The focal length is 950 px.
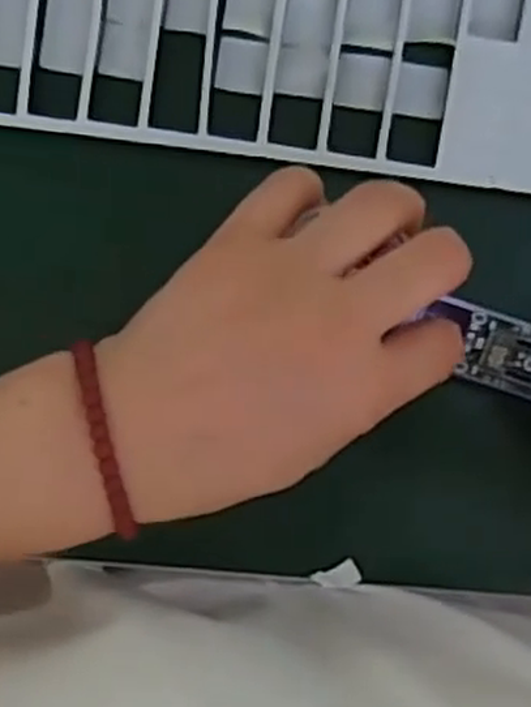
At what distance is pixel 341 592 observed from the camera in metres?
0.376

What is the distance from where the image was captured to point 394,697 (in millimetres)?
296

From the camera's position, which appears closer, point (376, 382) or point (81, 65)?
point (376, 382)

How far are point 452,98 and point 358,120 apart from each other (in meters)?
0.037

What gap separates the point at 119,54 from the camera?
377 millimetres

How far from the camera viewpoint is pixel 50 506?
0.292m

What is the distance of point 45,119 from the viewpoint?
1.230 ft

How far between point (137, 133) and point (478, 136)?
13.2 cm

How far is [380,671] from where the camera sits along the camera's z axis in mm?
310

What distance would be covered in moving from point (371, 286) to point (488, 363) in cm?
6.6

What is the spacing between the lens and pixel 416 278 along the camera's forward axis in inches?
11.89

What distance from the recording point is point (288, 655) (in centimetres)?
31.1

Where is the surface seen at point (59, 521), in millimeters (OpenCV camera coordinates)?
(-65, 53, 294)

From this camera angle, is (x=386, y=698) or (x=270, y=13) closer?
(x=386, y=698)

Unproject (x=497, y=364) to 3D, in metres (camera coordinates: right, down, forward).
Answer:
(0.083, 0.004, 0.340)

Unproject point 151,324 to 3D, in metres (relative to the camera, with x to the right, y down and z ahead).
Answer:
(-0.036, -0.009, 0.299)

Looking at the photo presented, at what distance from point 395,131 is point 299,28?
0.055 m

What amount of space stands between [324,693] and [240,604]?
0.067 metres

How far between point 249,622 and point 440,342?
119 mm

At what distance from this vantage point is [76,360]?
29.5 cm

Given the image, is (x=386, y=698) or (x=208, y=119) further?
(x=208, y=119)
